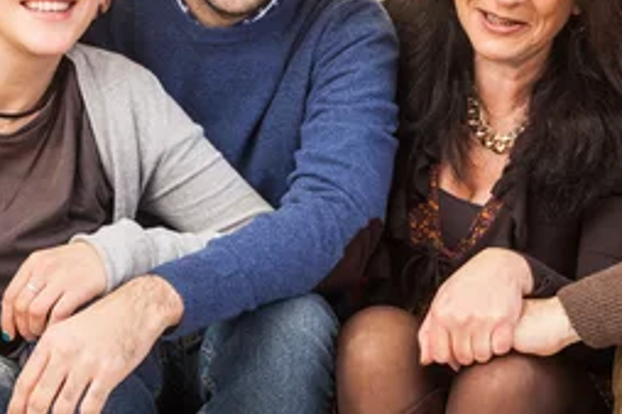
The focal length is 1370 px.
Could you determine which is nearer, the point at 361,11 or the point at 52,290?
the point at 52,290

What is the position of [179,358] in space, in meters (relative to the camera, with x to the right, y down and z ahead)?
(-0.17, 0.20, 1.82)

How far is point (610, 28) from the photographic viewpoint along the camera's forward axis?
1789 millimetres

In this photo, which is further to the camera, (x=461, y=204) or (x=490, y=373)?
(x=461, y=204)

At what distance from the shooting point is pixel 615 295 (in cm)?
155

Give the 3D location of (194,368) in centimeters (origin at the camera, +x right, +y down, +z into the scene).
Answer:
(-15, 21, 182)

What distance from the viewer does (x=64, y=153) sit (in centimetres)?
175

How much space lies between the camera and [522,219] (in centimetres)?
179

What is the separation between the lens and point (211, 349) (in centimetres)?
171

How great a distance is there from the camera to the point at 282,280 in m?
1.62

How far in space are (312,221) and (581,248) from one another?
365 millimetres

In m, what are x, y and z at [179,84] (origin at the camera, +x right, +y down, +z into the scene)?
(-0.18, -0.17, 1.93)

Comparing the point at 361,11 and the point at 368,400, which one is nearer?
the point at 368,400

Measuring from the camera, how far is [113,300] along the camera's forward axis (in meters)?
1.52

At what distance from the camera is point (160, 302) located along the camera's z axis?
5.03 feet

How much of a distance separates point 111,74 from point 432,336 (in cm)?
57

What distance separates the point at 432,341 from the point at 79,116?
56 cm

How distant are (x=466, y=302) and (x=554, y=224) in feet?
0.88

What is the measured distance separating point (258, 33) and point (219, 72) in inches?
3.1

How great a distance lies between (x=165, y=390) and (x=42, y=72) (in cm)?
44

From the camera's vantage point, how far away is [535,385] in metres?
1.54
